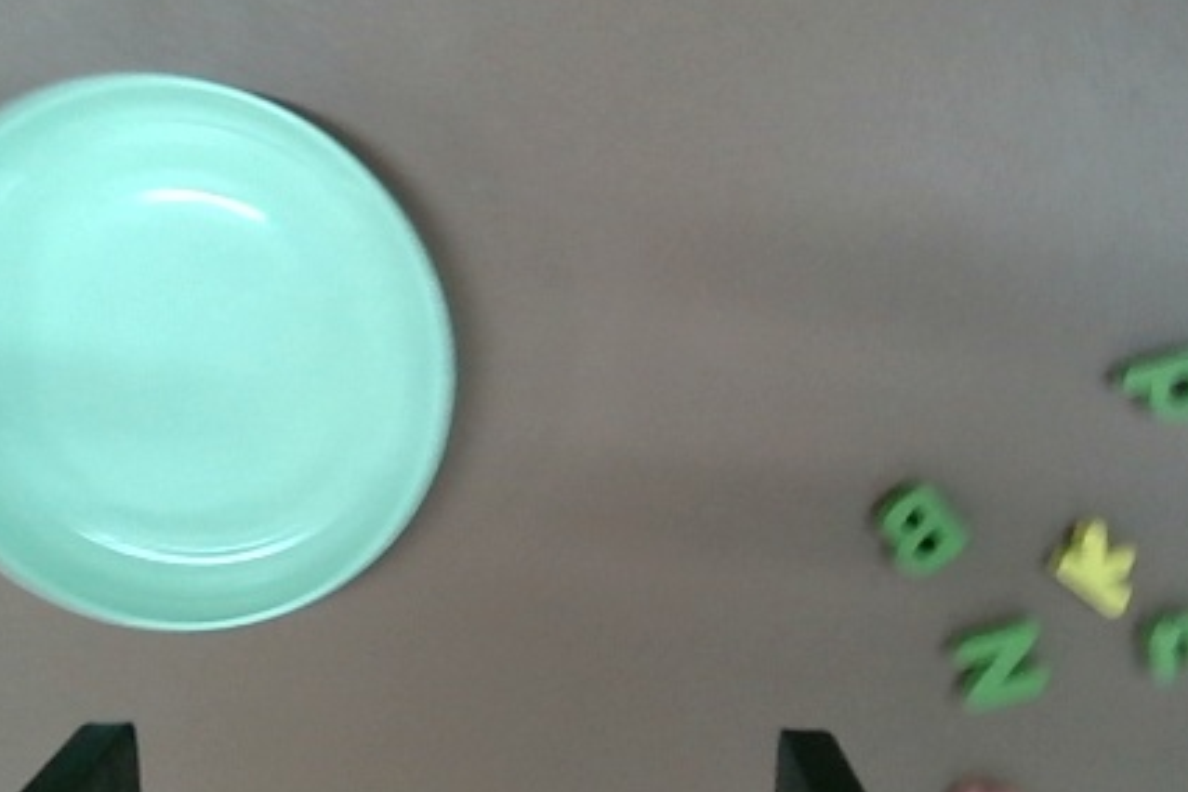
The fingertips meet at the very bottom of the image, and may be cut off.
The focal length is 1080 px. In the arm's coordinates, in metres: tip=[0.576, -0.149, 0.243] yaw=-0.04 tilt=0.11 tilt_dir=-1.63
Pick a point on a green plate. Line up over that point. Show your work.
Green plate: pixel (165, 347)
Where the gripper would land: (498, 419)
Error right in the image ≈ -0.121 m
Error up in the image ≈ 0.030 m
Image right, in the arm's axes = (cos(yaw), sin(yaw)) = (cos(-0.04), sin(-0.04)) = (0.999, -0.040)
Image up, in the arm's axes = (-sin(yaw), cos(yaw)) = (0.040, 0.999)
Move = error right · image right + error up · image up = -0.121 · (0.999, -0.040) + 0.030 · (0.040, 0.999) = (-0.120, 0.035) m
Target = tip + move = (0.576, -0.149) + (-0.120, 0.035) = (0.456, -0.114) m
Distance to move = √((-0.120)² + 0.035²) = 0.125 m
Lined up to begin with (within 0.02 m)? 0.125 ≥ 0.02, so no
